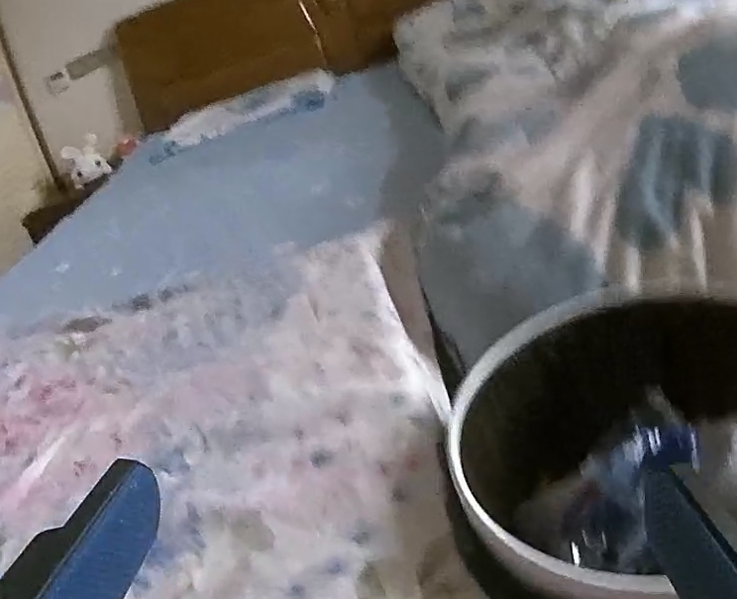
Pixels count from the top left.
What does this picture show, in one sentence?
A gripper's two fingers are seen in a bedroom, with one over a round bin holding some crumpled items, beside a bed with a blue sheet and patterned covers.
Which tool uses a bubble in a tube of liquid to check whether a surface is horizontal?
A spirit level
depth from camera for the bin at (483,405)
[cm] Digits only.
30.4
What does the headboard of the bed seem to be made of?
Wood
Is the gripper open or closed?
Open
